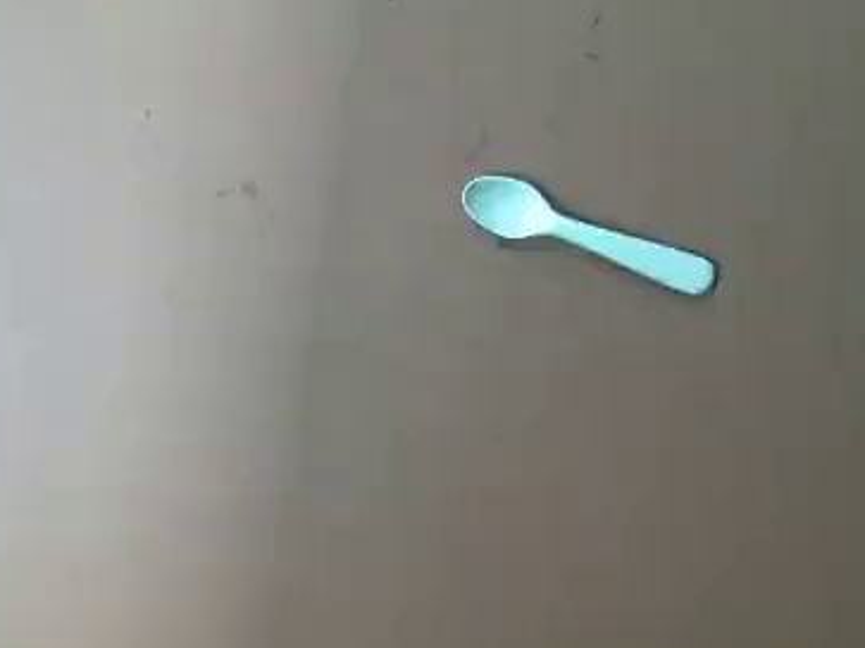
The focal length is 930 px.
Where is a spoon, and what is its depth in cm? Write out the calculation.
Position in the image: (589, 239)
Edges: (463, 188), (709, 293)
Size in the image = sqrt((709 - 463)^2 + (293 - 188)^2) = 267 px
Real size: about 15.9 cm
Depth = focal length * real size / size in the image = 930 * 15.9 / 267 = 55.4 cm
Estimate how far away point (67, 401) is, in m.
0.58
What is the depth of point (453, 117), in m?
0.54
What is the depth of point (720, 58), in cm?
52.1
